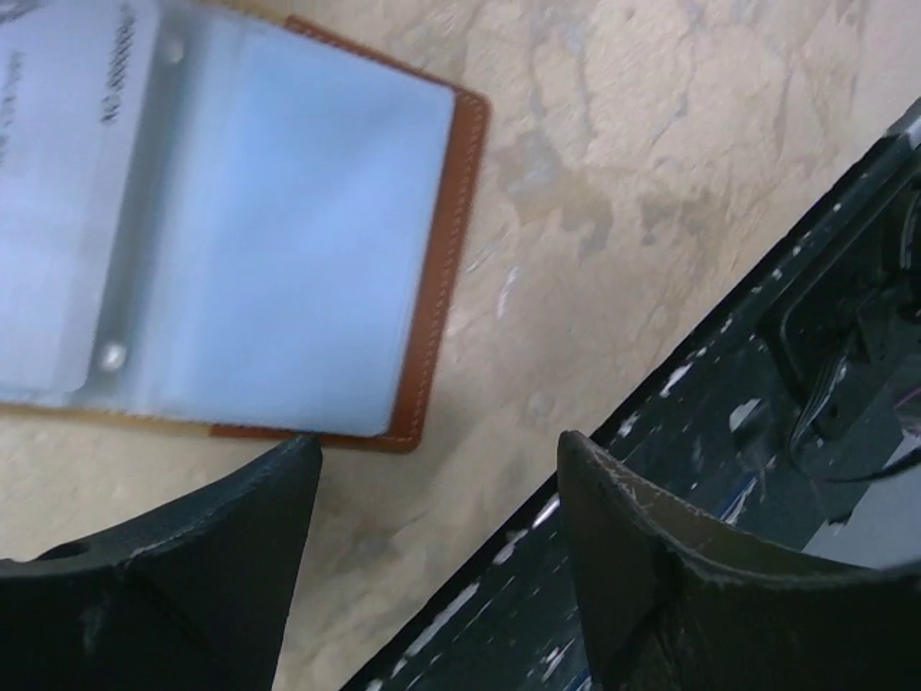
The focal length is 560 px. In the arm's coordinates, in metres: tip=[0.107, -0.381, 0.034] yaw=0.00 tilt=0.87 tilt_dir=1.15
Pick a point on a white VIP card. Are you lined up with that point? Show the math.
White VIP card: pixel (75, 58)
Where the gripper would land if it went straight down: (411, 431)
Error right in the image ≈ -0.078 m
Error up in the image ≈ 0.086 m
Image right, in the arm's axes = (cos(yaw), sin(yaw)) = (cos(0.00), sin(0.00)) = (1.000, 0.000)
Image up, in the arm's axes = (-sin(yaw), cos(yaw)) = (0.000, 1.000)
Move = error right * image right + error up * image up = -0.078 * (1.000, 0.000) + 0.086 * (0.000, 1.000) = (-0.078, 0.086) m
Goal = tip + move = (0.107, -0.381) + (-0.078, 0.086) = (0.029, -0.295) m
Distance to move = sqrt((-0.078)^2 + 0.086^2) = 0.116 m
Lined up (within 0.02 m)? 0.116 >= 0.02, so no
